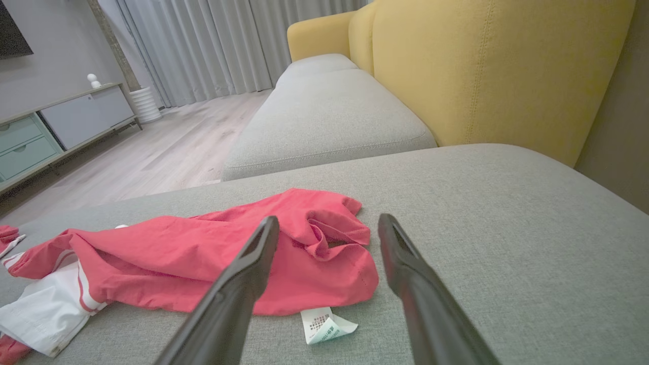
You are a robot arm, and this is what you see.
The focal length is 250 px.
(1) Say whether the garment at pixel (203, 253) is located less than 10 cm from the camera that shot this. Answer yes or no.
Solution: no
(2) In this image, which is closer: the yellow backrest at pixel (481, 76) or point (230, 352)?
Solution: point (230, 352)
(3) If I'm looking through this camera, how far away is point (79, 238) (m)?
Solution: 0.27 m
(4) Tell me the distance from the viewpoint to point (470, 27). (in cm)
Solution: 46 cm
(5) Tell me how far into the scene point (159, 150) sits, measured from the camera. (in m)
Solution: 1.94 m
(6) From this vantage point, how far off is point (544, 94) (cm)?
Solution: 47 cm
